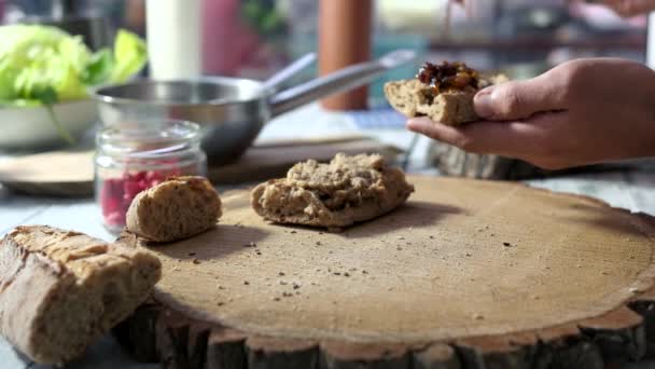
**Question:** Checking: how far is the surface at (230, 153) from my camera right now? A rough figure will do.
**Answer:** about 115 centimeters

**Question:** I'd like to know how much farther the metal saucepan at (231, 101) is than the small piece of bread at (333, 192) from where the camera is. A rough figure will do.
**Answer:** about 16 centimeters

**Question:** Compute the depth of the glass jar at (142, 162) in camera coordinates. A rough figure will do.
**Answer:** about 101 centimeters

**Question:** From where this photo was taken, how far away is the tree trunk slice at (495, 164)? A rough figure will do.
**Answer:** about 113 centimeters

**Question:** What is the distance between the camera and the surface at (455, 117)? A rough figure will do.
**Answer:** about 94 centimeters

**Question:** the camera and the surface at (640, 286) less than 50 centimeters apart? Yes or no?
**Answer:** no

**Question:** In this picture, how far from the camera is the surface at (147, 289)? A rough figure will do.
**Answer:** about 79 centimeters

